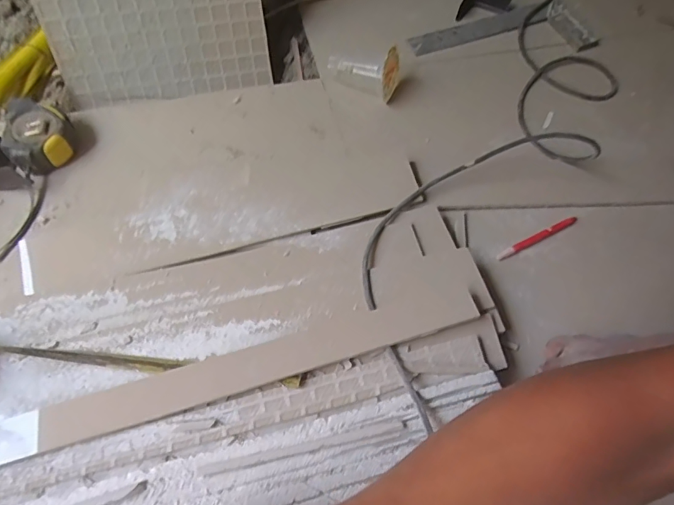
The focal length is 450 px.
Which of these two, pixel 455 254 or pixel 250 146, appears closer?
pixel 455 254

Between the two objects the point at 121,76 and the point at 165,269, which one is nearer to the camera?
the point at 165,269

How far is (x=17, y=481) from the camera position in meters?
0.385

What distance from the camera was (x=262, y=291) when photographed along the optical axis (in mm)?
491

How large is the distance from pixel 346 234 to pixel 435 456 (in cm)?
31.2

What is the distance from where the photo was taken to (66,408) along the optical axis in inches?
15.82

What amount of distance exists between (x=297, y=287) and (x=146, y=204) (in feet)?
0.735

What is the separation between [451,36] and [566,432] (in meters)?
0.688

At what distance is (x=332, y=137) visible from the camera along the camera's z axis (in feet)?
2.057

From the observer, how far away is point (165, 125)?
2.067 feet

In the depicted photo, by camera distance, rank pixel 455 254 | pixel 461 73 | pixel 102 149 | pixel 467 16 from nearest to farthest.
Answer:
1. pixel 455 254
2. pixel 102 149
3. pixel 461 73
4. pixel 467 16

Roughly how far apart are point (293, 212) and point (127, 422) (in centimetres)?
28.7

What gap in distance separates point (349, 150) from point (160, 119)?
0.269 metres

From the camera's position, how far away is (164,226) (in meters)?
0.536

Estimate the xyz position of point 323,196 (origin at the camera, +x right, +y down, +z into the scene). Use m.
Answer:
(-0.017, -0.072, 0.580)

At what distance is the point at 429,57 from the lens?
70.1cm

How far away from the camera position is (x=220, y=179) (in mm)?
573

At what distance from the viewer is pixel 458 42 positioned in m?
0.739

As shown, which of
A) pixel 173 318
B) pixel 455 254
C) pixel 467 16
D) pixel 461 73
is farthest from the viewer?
pixel 467 16

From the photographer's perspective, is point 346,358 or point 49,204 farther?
point 49,204

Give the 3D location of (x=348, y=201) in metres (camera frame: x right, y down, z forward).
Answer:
(0.014, -0.065, 0.579)

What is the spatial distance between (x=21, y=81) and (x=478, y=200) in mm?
625

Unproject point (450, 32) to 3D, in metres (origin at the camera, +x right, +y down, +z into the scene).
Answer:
(0.190, -0.368, 0.753)
